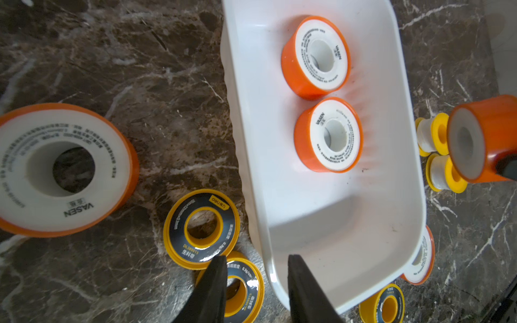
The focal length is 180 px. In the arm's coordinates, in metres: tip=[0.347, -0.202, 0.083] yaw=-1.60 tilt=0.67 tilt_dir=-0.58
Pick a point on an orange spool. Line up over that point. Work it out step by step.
Orange spool: at (327, 128)
Going straight down, the gripper lands at: (230, 234)
Error right in the picture ≈ 0.100 m
Error up in the picture ≈ 0.089 m
Picture right, in the arm's axes = (cos(yaw), sin(yaw)) = (cos(-1.60), sin(-1.60)) = (-0.029, -1.000)
Picture up, in the arm's axes = (-sin(yaw), cos(yaw)) = (1.000, -0.029)
Move = error right · picture right + error up · picture up = 0.100 · (-0.029, -1.000) + 0.089 · (1.000, -0.029) = (0.086, -0.103) m
New position = tip + move = (0.347, -0.202) + (0.086, -0.103) = (0.433, -0.305) m
Distance to move = √(0.086² + (-0.103)²) = 0.134 m
Lined up before the move (within 0.02 m)? 0.134 ≥ 0.02, so no
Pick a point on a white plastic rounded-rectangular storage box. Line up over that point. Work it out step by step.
White plastic rounded-rectangular storage box: at (349, 219)
Going straight down, the gripper lands at: (230, 234)
Error right in the picture ≈ 0.143 m
Error up in the picture ≈ -0.003 m
Picture right, in the arm's axes = (cos(yaw), sin(yaw)) = (cos(-1.60), sin(-1.60)) = (-0.029, -1.000)
Picture up, in the arm's axes = (-sin(yaw), cos(yaw)) = (1.000, -0.029)
Move = error right · picture right + error up · picture up = 0.143 · (-0.029, -1.000) + (-0.003) · (1.000, -0.029) = (-0.007, -0.143) m
New position = tip + move = (0.347, -0.202) + (-0.007, -0.143) = (0.340, -0.345) m
Distance to move = √((-0.007)² + (-0.143)²) = 0.143 m
Lined up before the move (within 0.02 m)? 0.143 ≥ 0.02, so no
